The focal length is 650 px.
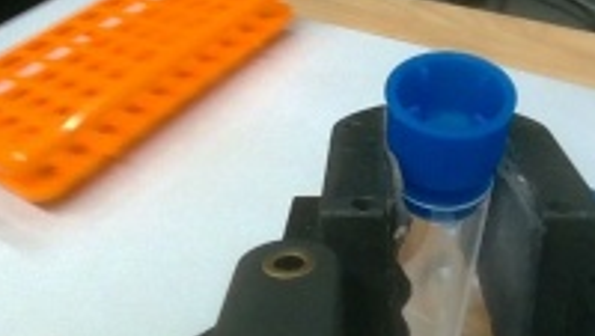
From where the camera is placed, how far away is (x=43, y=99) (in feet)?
1.355

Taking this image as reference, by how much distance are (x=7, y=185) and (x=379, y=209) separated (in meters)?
0.380

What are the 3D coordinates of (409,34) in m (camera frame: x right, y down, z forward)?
(0.092, -0.110, 0.518)

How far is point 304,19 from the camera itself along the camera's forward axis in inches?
20.68

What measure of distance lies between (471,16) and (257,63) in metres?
0.184

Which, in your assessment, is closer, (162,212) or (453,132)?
(453,132)

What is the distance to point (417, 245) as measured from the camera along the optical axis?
9.0 cm

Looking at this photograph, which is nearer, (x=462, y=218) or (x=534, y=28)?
(x=462, y=218)

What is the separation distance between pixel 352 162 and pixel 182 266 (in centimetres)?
27.2

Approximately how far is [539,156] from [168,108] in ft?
1.216

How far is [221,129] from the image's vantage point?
43.2cm

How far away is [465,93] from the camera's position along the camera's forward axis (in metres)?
0.086

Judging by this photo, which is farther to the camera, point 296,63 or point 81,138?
point 296,63

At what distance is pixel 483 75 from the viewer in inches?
3.28

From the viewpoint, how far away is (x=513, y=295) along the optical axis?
82 millimetres

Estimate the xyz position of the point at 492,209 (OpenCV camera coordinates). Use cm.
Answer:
(2.8, 0.6, 9.0)

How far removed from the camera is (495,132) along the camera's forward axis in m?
0.079
